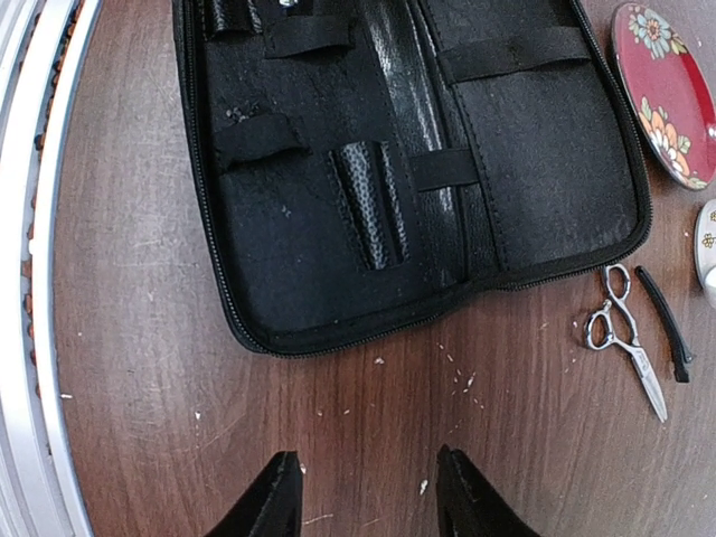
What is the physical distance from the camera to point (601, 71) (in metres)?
0.155

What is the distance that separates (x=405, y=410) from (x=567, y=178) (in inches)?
5.39

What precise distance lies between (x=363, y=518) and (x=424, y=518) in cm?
3.5

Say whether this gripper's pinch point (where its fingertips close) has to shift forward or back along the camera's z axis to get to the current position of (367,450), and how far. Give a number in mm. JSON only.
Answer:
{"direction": "forward", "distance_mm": 76}

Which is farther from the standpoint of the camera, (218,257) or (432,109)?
(432,109)

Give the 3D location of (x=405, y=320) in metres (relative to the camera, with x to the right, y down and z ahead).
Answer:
(0.018, 0.023, 0.159)

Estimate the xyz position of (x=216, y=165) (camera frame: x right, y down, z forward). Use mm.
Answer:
(-59, -41, 141)

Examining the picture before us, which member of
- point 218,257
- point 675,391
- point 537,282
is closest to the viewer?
point 218,257

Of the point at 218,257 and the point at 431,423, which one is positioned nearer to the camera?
the point at 218,257

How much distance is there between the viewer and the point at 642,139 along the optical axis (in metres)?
0.213

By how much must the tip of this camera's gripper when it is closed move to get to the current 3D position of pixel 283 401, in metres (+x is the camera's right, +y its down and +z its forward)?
(-0.037, 0.005, 0.067)

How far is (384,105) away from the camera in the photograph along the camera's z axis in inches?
6.41

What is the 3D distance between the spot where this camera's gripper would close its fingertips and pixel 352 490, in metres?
0.094

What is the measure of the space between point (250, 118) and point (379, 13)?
0.088 metres

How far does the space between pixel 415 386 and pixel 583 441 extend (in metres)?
0.134

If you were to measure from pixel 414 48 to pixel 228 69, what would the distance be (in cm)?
8.9

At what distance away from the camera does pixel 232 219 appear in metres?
0.145

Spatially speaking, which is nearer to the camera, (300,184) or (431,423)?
(300,184)

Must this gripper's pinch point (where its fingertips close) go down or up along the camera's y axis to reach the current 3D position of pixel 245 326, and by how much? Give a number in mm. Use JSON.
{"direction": "up", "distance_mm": 32}

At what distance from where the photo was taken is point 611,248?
159mm

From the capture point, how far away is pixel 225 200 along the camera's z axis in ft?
0.472

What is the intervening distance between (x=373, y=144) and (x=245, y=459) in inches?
6.04

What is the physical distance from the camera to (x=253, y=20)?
0.476ft

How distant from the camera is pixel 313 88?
0.507 ft

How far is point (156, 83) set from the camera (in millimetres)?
146

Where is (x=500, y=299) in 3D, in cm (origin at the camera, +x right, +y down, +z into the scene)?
(6.9, 1.7, 18.4)

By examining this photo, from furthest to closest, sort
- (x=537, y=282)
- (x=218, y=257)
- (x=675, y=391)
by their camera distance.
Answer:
(x=675, y=391)
(x=537, y=282)
(x=218, y=257)
